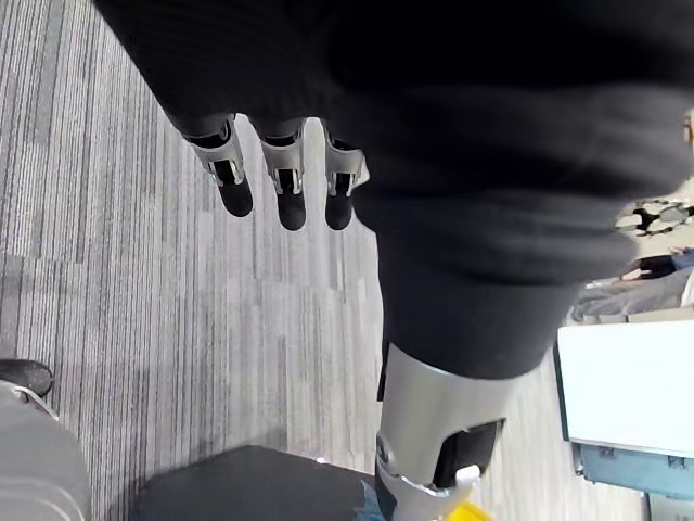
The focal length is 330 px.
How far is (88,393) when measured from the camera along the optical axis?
0.498 metres

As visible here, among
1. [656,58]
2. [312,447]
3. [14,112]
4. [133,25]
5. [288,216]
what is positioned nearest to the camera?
[656,58]

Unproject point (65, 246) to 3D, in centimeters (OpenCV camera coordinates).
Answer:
(-44.1, -3.6, 50.1)

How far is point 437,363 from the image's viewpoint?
0.083 meters

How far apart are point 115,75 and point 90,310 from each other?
40.4 cm

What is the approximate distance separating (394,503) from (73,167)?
0.655m

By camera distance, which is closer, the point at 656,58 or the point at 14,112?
the point at 656,58

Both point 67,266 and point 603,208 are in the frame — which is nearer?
point 603,208

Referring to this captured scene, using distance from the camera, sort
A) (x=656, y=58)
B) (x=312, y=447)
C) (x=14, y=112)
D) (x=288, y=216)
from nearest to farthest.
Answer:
(x=656, y=58)
(x=288, y=216)
(x=14, y=112)
(x=312, y=447)

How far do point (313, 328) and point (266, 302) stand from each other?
14.2cm

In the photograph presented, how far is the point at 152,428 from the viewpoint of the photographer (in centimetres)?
55.0

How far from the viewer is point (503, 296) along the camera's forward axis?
0.065 m

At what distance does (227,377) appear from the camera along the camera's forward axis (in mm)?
647

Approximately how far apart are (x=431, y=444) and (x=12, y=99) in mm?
713

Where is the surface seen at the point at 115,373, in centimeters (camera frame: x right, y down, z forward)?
(-38.2, 16.4, 52.5)

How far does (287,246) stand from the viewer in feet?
2.533

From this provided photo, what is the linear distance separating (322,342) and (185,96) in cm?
76.6

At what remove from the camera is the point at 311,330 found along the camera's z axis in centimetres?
79.3

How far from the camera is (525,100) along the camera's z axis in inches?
1.87

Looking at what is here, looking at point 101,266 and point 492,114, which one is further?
point 101,266

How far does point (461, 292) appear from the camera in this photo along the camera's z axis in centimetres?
6.7

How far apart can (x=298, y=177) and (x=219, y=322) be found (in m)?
0.565

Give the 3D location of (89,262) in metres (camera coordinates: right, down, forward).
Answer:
(-0.418, -0.014, 0.518)
